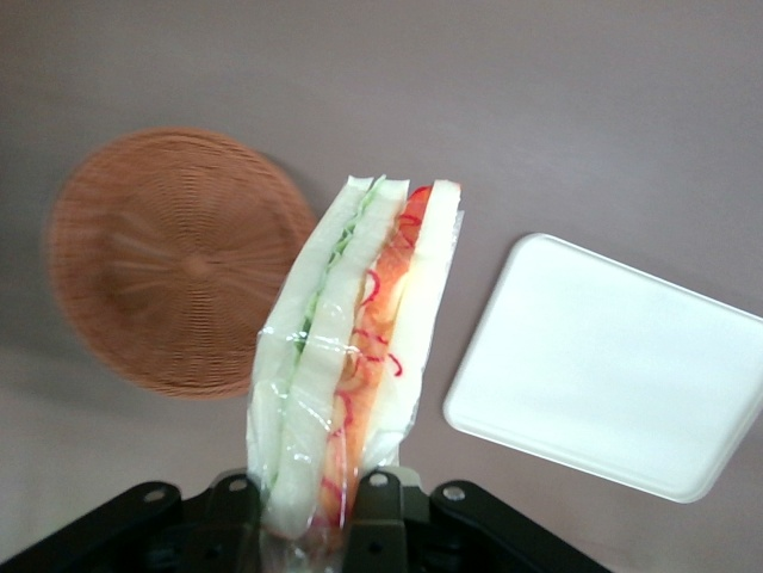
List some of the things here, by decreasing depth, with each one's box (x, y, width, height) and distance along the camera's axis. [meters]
- white plastic tray: [445, 234, 318, 269], 0.567 m
- brown wicker basket: [48, 128, 267, 271], 0.527 m

